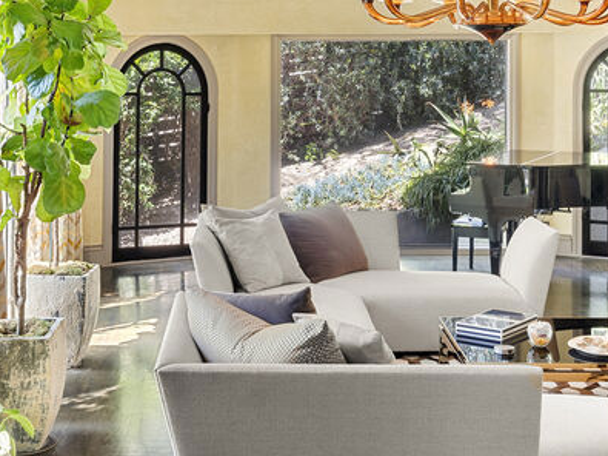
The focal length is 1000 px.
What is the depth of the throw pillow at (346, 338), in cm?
322.3
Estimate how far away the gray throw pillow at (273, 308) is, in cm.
361.3
